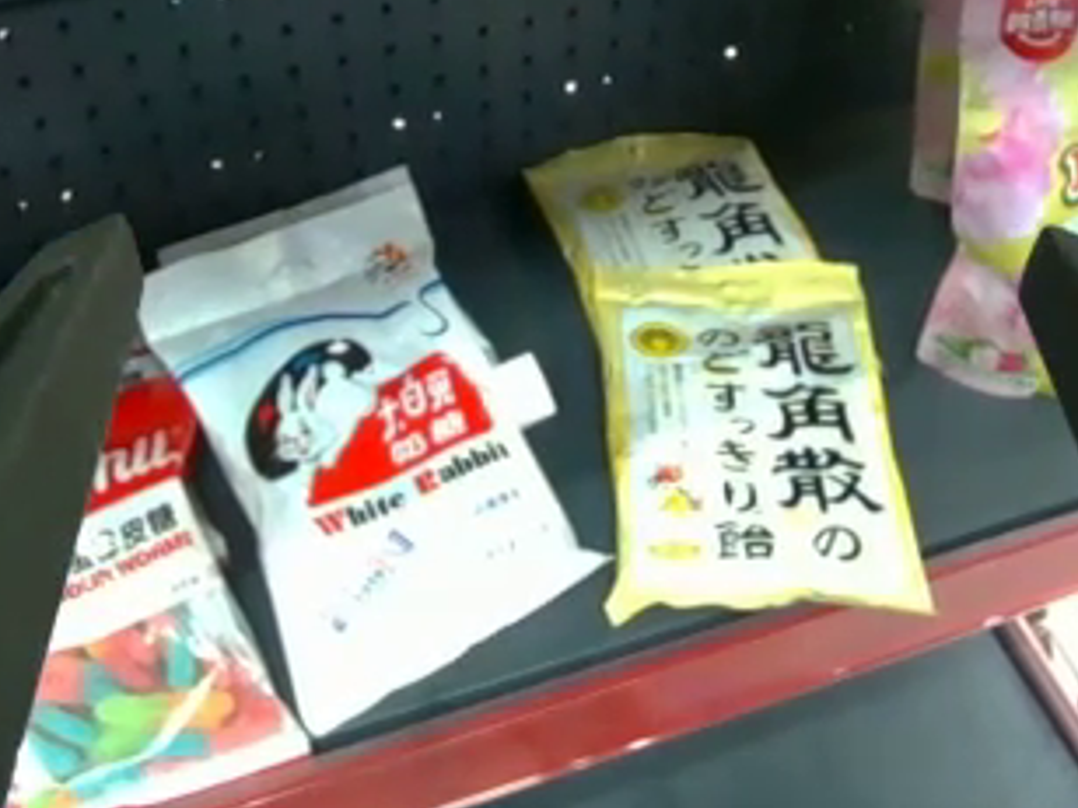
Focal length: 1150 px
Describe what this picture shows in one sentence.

Several bags of candy lie on a dark store shelf with a red front edge, with parts of a dark gripper visible at the left and right sides.

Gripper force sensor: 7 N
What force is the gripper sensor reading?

The gripper force sensor reads 7 N.

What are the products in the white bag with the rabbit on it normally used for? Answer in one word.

Eating

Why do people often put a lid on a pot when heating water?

A lid keeps the heat in so the water boils faster.

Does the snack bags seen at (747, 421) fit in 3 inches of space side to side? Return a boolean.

false

